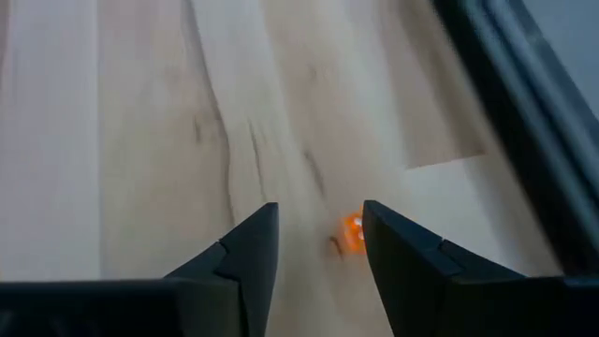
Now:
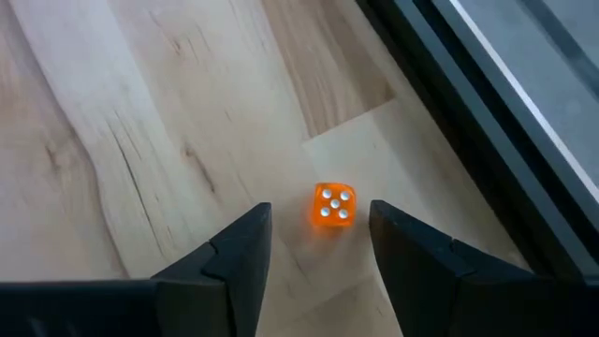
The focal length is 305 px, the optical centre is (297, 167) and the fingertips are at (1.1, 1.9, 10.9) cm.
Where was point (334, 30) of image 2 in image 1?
[442, 88]
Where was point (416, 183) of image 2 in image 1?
[495, 229]
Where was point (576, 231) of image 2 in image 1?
out of view
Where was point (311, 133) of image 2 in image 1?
[411, 164]
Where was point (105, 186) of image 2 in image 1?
[234, 163]
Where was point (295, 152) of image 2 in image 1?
[395, 177]
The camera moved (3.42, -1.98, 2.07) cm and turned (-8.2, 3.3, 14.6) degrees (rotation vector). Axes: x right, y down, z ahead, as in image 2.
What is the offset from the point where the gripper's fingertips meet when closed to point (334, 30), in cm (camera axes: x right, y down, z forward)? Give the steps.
Match in image 1: (442, 88)
Lens distortion: small
Without the rotation = (442, 88) rotated by (8.2, -3.3, -14.6) degrees = (398, 9)
Shift in x = 398 - 334 = 64 px
Pixels from centre = 398 - 297 = 101 px
Depth = (focal length * move right - pixels from centre * move ahead) / shift = (305 * 3.42 - 101 * 2.07) / 64 = (1043.1 - 209.07) / 64 = 834.03 / 64 = 13.0 cm
Right of the camera = (x - centre x) * depth / focal length = (334 - 297) * 13.0 / 305 = 1.6 cm
Down from the camera = (y - centre y) * depth / focal length = (30 - 167) * 13.0 / 305 = -5.8 cm
From the fingertips = (right, down, depth) - fingertips = (1.6, -5.8, 13.0) - (1.1, 1.9, 10.9) = (0.5, -7.7, 2.1) cm
Would closing now pinch that exact spot? no
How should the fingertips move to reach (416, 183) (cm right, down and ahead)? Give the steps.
Match in image 1: (495, 229)
Lens distortion: small
Without the rotation = (495, 229) rotated by (8.2, -3.3, -14.6) degrees = (473, 136)
Shift in x = 473 - 416 = 57 px
Pixels from centre = 473 - 297 = 176 px
Depth = (focal length * move right - pixels from centre * move ahead) / shift = (305 * 3.42 - 176 * 2.07) / 57 = (1043.1 - 364.32) / 57 = 678.78 / 57 = 11.9 cm
Right of the camera = (x - centre x) * depth / focal length = (416 - 297) * 11.9 / 305 = 4.6 cm
Down from the camera = (y - centre y) * depth / focal length = (183 - 167) * 11.9 / 305 = 0.6 cm
From the fingertips = (right, down, depth) - fingertips = (4.6, 0.6, 11.9) - (1.1, 1.9, 10.9) = (3.5, -1.3, 1.0) cm
Would closing now pinch that exact spot? maybe
